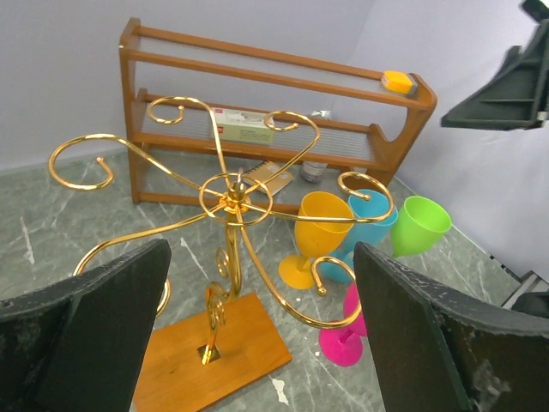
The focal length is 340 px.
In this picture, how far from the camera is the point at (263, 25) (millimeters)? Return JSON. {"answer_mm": 756}
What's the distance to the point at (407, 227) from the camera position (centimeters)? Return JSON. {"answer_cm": 55.3}
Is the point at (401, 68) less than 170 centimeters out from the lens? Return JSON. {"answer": true}
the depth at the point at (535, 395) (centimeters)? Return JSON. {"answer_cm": 5.0}
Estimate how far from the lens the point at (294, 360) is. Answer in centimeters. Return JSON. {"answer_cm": 50.4}
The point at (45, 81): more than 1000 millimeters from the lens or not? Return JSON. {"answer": false}
